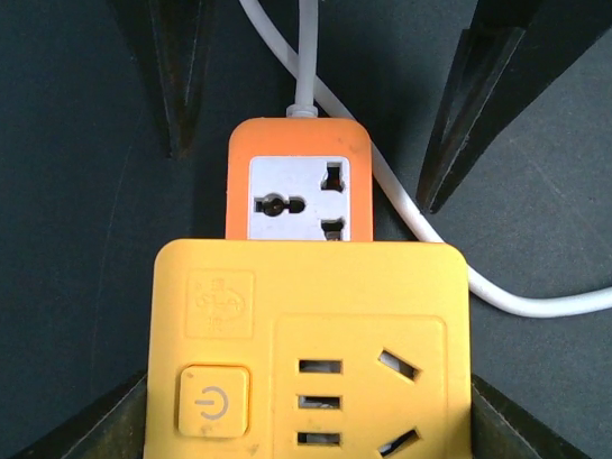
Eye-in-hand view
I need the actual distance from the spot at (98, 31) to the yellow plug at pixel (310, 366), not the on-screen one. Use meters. 0.187 meters
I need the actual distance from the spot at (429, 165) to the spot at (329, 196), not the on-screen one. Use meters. 0.034 meters
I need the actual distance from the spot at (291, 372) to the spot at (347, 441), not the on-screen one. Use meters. 0.016 meters
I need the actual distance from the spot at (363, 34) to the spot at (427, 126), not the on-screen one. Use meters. 0.049 meters
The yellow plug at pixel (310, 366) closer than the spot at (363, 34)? yes
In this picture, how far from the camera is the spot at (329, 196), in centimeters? 14.9 centimeters
